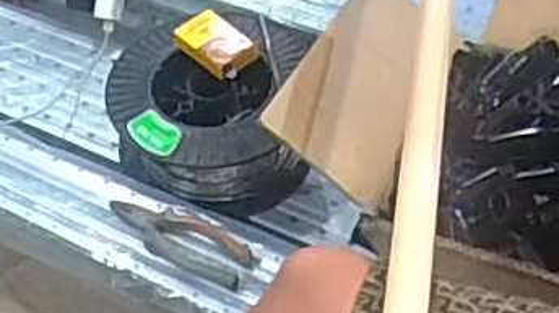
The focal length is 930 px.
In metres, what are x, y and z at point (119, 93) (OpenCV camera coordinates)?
(-0.184, -0.073, 1.061)

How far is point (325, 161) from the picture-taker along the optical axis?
88.8 cm

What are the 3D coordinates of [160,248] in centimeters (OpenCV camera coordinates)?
(-12.2, 9.4, 95.2)

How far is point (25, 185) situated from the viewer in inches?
39.88

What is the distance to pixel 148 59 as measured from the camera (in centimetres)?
108.6

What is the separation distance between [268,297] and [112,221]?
1.211 ft

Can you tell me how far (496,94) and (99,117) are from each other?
0.490m

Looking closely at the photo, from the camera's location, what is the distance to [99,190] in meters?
0.997

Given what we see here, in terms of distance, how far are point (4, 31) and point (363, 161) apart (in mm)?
601

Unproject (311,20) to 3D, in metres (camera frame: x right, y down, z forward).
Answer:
(0.039, -0.169, 1.154)

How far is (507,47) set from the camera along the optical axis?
100.3cm

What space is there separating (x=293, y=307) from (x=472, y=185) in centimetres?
29.7

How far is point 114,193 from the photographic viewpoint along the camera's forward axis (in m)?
0.992

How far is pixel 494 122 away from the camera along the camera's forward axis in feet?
2.998

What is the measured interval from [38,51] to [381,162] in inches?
21.89

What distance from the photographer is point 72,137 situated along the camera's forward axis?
1147 millimetres

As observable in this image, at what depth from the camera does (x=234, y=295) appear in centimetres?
91.8
